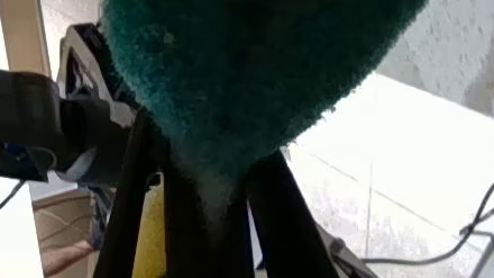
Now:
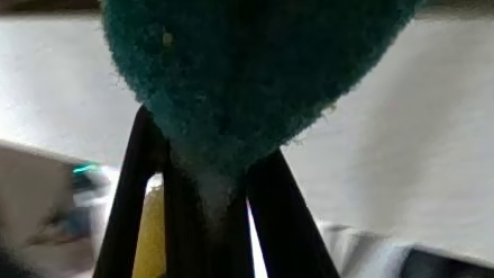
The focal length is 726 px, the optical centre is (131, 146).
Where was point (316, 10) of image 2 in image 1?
on the gripper
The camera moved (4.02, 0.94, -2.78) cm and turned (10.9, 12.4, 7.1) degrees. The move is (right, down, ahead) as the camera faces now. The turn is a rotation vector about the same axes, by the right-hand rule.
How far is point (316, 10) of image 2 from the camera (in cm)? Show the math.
Match in image 1: it moves with the camera, so can't triangulate
Estimated depth ≈ 9.0 cm
